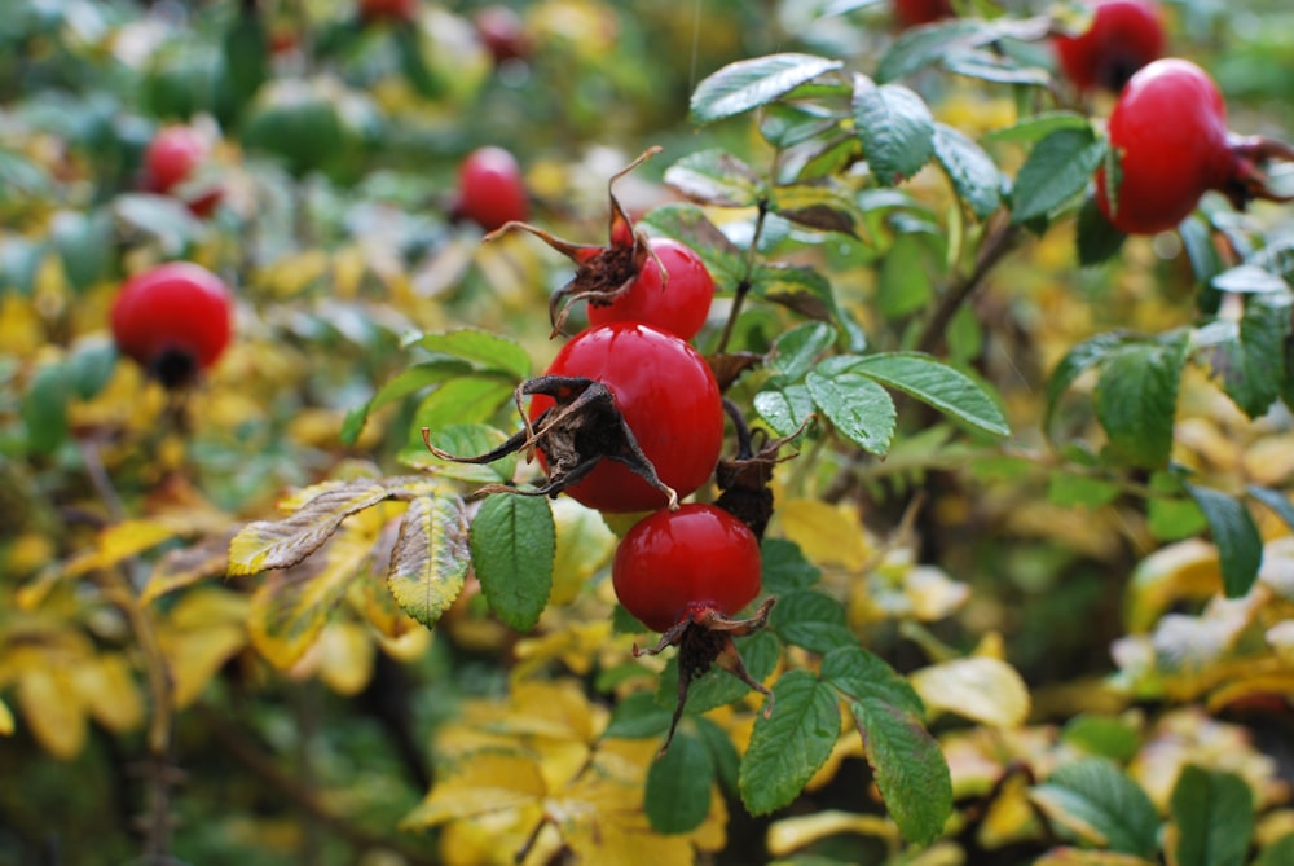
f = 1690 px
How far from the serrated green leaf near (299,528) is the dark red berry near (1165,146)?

13.3 cm

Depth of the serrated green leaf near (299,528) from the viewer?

20.3 cm

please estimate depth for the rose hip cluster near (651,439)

20.0 cm

